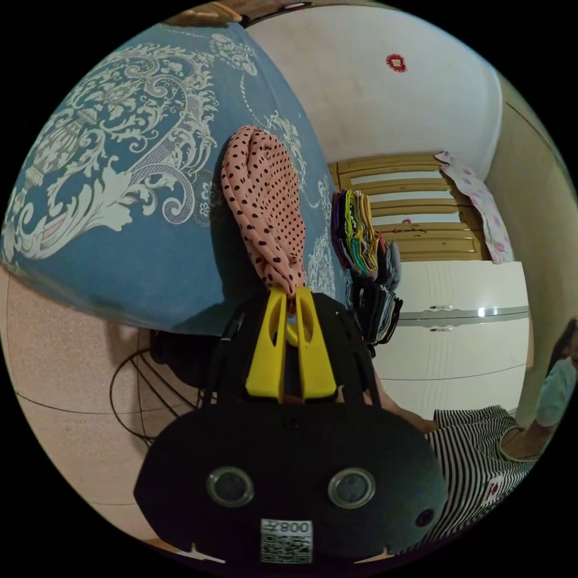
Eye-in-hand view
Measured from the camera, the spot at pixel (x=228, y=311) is 10 inches away.
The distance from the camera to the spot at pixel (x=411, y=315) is 55 inches.
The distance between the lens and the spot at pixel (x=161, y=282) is 6 inches.
